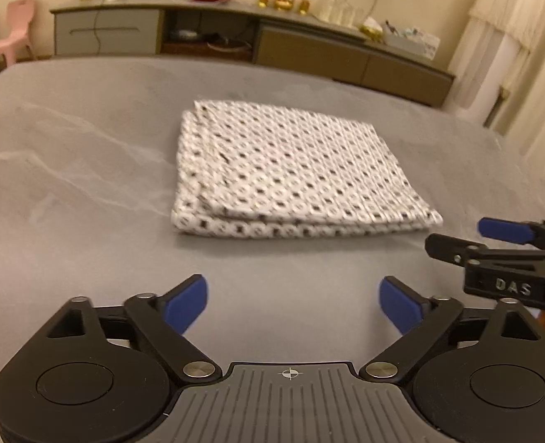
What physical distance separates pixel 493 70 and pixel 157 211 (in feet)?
6.68

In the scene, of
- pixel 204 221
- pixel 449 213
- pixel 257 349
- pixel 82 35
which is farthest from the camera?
pixel 82 35

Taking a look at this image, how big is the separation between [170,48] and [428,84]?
1.48 m

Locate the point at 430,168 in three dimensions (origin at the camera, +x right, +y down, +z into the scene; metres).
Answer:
(0.221, -0.074, 0.388)

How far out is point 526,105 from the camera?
1.36 metres

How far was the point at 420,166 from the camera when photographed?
384 millimetres

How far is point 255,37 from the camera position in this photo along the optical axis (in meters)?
1.37

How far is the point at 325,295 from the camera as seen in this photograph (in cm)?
22.5

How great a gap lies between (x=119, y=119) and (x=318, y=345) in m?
0.33

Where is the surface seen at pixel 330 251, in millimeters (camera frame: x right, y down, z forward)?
(49, 25, 257)

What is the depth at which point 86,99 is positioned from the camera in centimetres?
34.7

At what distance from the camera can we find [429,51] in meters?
1.62

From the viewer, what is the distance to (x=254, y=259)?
0.777 ft

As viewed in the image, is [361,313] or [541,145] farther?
[541,145]

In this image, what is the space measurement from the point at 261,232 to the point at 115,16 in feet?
5.14

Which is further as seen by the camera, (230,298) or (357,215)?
(357,215)

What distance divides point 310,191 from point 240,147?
78mm

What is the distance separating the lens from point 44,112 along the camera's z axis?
0.31 meters

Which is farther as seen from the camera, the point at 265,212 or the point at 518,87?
the point at 518,87

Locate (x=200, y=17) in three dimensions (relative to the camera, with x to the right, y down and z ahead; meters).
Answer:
(-0.420, -1.111, 1.396)

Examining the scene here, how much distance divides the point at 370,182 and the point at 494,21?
188.8cm

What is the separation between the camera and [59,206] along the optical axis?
222 mm

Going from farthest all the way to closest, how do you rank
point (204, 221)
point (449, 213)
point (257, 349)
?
point (449, 213) → point (204, 221) → point (257, 349)
